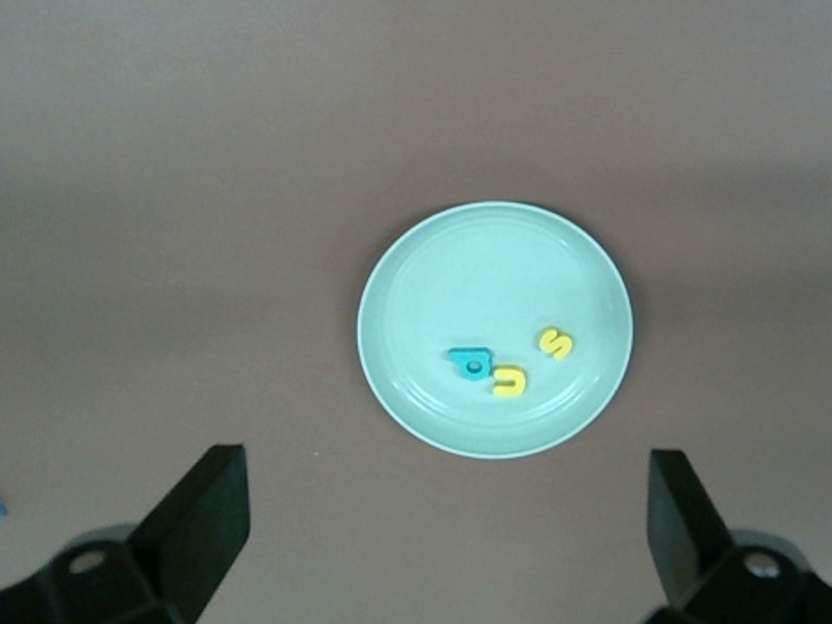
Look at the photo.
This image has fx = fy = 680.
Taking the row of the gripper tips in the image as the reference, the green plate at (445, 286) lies above it.
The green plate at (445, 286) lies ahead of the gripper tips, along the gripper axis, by 34 centimeters.
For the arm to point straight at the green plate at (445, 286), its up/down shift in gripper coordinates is 3 centimeters down.
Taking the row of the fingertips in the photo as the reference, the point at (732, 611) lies below it.
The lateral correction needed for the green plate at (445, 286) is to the left.
